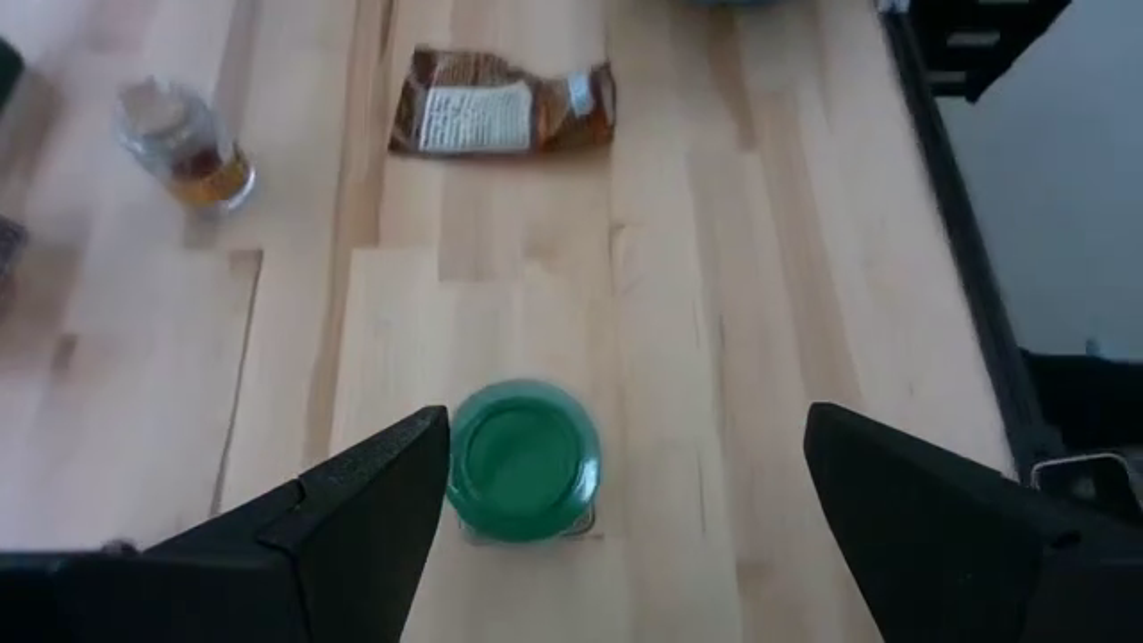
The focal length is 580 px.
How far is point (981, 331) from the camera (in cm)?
29.5
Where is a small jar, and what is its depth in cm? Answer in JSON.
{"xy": [172, 133], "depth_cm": 25.2}
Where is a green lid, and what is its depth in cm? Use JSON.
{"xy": [525, 443], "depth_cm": 15.6}
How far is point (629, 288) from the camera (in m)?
0.294
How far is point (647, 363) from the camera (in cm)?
28.0
